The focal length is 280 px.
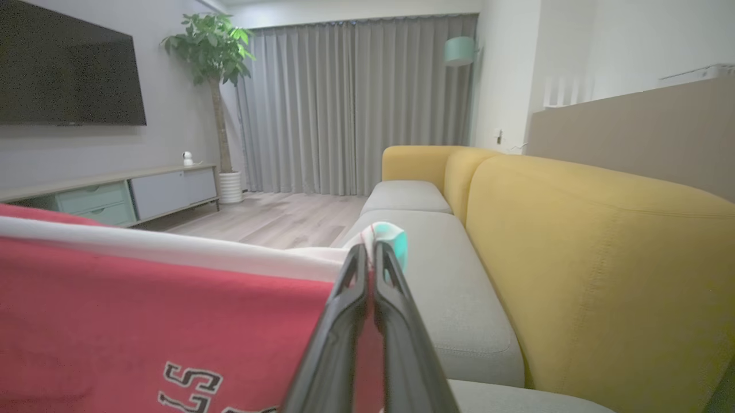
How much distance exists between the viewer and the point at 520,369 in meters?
0.593

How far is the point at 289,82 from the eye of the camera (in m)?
3.562

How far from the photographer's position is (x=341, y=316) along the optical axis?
0.068 meters

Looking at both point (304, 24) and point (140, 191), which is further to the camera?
point (304, 24)

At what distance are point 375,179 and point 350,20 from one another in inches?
73.95

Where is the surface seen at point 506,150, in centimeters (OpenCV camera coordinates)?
(94.8, -54.2, 192.1)

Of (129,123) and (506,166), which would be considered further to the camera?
(129,123)

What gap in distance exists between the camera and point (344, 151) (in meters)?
3.718

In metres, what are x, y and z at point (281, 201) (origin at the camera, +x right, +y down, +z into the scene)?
(-1.063, -0.346, 3.470)

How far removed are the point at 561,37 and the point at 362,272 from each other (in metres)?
1.939

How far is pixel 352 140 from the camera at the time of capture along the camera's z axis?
3.657 meters

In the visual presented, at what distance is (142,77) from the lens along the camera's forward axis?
2.378 metres

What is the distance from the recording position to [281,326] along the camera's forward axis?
9.9 centimetres

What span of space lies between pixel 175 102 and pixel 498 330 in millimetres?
3382

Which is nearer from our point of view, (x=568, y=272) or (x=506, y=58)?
(x=568, y=272)

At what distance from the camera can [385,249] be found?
95 millimetres

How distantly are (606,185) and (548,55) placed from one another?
4.331ft

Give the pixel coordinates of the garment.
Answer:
(144, 332)
